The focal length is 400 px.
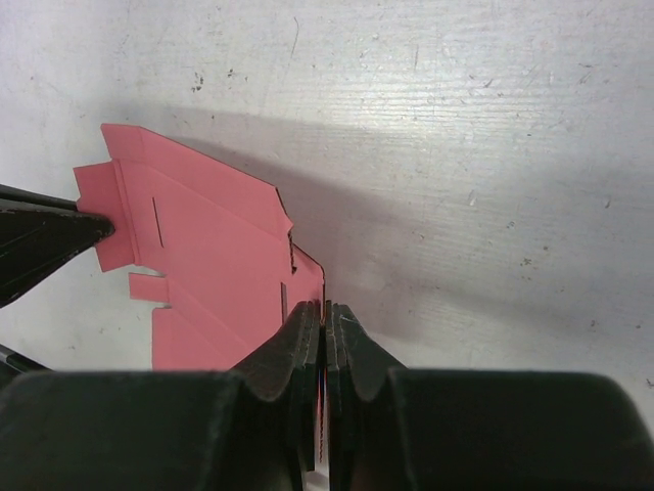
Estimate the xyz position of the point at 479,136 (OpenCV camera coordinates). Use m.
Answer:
(0.071, -0.049, 0.183)

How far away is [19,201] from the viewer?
0.22 m

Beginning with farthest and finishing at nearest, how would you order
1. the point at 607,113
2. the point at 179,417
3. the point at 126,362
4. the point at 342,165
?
1. the point at 126,362
2. the point at 342,165
3. the point at 607,113
4. the point at 179,417

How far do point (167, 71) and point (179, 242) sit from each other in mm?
113

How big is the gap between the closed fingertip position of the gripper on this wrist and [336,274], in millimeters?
81

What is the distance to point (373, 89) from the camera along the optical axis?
0.659 ft

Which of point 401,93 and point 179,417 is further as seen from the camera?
point 401,93

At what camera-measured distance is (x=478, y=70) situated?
178 mm

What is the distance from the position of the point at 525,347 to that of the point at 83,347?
1.167 ft

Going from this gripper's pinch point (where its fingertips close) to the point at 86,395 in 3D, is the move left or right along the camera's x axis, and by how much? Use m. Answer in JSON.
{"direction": "left", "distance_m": 0.016}

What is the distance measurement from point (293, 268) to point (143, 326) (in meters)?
0.20

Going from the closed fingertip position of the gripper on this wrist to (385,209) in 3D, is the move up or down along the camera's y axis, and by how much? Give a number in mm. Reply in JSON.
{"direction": "up", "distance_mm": 37}

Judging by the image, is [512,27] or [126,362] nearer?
[512,27]

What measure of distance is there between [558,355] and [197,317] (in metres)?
0.20

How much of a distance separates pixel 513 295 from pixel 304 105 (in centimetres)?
14.5

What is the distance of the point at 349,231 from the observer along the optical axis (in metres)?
0.22

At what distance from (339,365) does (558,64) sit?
15.9 centimetres

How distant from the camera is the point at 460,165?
0.621 feet

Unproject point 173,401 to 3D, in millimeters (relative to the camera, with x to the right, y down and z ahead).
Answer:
(-12, 12, 31)

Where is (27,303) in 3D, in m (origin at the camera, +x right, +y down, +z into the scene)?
(-0.289, 0.057, 0.386)

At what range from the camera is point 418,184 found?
200 mm

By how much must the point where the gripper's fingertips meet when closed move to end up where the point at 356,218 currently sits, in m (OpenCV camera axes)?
(0.020, -0.033, 0.068)

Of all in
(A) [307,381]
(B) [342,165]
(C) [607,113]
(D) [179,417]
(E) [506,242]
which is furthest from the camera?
(B) [342,165]

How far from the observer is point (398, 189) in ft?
0.67

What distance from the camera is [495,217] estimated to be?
7.34 inches

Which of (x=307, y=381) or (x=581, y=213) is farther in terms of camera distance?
(x=581, y=213)

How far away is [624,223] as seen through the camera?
0.17 m
